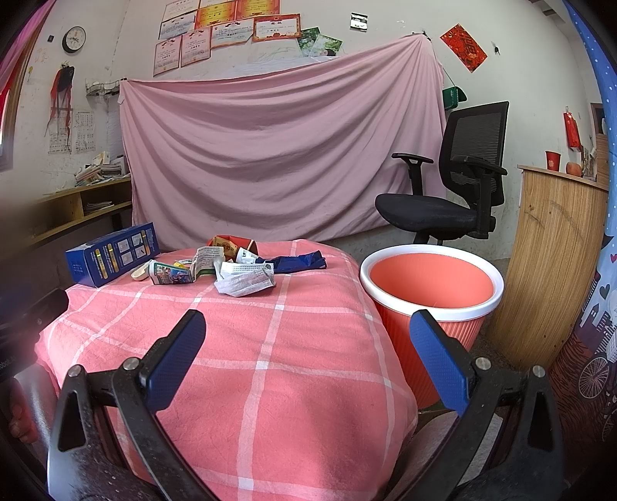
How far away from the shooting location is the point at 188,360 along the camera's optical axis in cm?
8.3

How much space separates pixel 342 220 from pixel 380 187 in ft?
0.868

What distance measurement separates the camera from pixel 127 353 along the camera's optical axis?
0.163 m

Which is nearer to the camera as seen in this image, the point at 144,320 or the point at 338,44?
the point at 144,320

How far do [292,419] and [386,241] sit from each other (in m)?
1.291

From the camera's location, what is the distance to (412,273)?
48.5cm

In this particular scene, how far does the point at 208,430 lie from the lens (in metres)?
0.103

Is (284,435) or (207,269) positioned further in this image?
(207,269)

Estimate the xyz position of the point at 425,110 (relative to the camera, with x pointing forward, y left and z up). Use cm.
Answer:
(100.3, -65.1, 72.8)

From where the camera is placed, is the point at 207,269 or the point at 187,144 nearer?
the point at 207,269

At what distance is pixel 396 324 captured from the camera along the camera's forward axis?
1.008 feet

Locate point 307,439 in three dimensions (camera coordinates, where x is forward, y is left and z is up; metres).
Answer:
(0.099, -0.002, -0.109)

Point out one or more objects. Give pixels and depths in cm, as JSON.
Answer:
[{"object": "crumpled face mask", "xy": [247, 282], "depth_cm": 27.1}, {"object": "orange bin", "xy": [431, 285], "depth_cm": 47.3}, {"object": "squashed carton", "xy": [170, 274], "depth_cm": 30.1}, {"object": "blue wrapper", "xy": [298, 262], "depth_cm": 37.4}]

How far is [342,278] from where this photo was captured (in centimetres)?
33.7

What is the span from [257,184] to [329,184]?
0.365 metres

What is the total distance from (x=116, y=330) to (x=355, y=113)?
4.018ft

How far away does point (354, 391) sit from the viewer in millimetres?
143

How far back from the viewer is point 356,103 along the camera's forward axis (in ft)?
3.356
